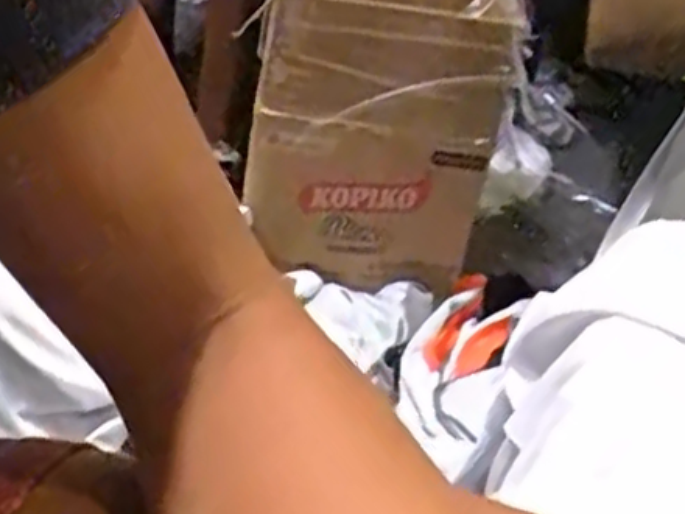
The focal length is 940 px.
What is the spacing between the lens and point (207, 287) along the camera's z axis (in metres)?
0.24

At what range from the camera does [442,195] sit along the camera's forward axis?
101.1cm

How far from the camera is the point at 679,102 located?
1.02m

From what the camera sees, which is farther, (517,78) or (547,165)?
(547,165)

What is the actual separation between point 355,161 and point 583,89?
45.2 centimetres

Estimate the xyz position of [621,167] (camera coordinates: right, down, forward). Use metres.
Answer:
(0.371, -0.119, 1.261)

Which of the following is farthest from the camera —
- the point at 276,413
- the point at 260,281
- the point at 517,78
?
the point at 517,78

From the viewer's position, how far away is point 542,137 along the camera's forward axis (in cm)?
153.0

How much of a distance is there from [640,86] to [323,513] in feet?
3.39

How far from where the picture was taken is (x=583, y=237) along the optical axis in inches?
54.13

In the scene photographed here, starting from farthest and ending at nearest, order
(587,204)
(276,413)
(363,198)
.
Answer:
(587,204) > (363,198) > (276,413)

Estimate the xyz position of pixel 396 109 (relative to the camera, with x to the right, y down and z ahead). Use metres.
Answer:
(0.057, -0.155, 0.990)

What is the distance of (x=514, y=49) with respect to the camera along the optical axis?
35.78 inches

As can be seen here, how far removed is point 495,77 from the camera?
91.6cm

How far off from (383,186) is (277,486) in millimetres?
821

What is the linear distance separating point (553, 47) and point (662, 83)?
35.1cm

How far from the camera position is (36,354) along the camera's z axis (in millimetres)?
811

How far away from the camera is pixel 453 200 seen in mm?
1014

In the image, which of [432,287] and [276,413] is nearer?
[276,413]

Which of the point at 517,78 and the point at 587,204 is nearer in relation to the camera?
the point at 517,78

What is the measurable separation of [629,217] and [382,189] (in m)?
0.26

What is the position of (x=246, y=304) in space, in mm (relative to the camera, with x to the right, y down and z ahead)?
(-25, 13, 250)

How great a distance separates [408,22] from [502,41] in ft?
0.31
